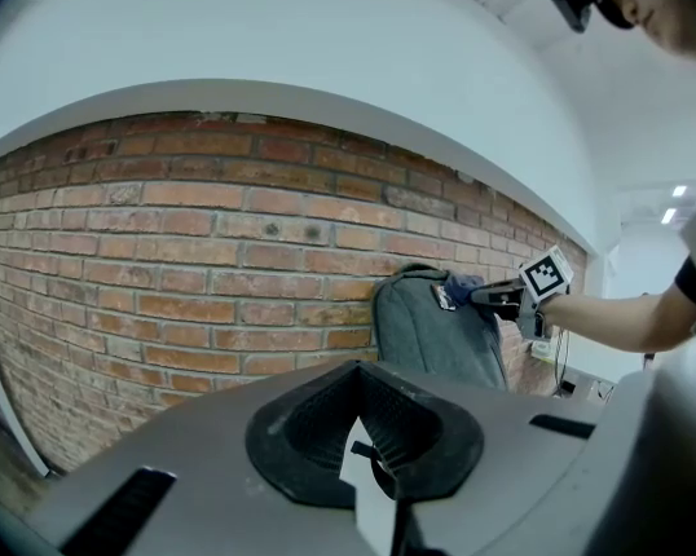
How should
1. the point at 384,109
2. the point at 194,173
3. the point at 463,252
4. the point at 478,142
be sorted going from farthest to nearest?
the point at 463,252, the point at 478,142, the point at 194,173, the point at 384,109

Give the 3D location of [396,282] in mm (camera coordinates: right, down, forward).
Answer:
(101, 10, 395)

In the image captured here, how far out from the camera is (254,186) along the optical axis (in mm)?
353

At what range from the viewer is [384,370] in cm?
9.7

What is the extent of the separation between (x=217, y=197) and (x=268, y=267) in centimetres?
17.9

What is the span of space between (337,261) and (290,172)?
218 millimetres

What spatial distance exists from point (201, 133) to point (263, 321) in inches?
17.05

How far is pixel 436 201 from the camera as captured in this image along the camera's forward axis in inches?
19.19

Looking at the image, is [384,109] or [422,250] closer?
[384,109]

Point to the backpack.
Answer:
[434,335]

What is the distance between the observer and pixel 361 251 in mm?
439

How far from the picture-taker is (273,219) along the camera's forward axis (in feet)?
1.225

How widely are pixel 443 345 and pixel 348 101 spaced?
455mm

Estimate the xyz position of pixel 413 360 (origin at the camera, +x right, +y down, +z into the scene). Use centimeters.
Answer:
(10.4, 13.3, 29.2)

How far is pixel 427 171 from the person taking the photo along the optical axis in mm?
468

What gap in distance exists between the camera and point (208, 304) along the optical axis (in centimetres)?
35.1

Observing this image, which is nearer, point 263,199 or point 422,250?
point 263,199

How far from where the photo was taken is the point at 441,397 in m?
0.068
